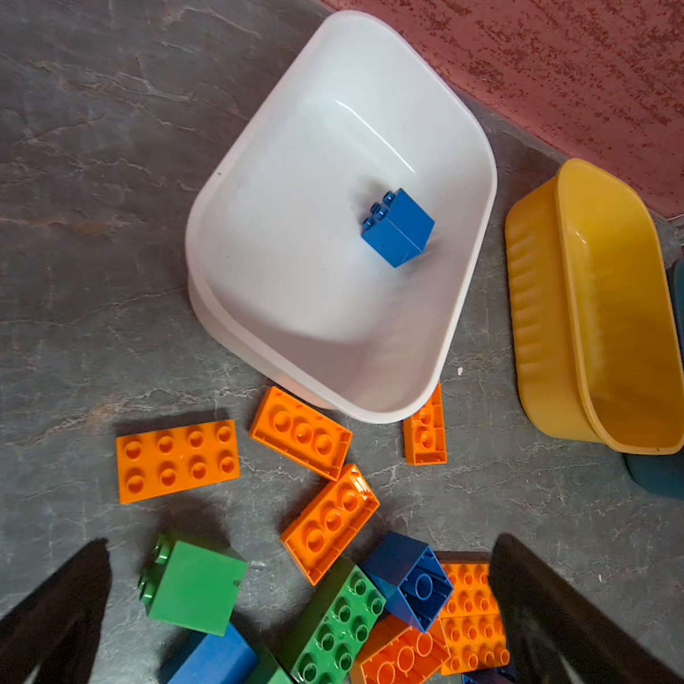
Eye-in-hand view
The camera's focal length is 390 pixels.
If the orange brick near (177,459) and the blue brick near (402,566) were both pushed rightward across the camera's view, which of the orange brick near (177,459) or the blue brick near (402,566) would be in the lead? The blue brick.
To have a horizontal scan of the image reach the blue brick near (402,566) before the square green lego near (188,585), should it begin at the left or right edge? Right.
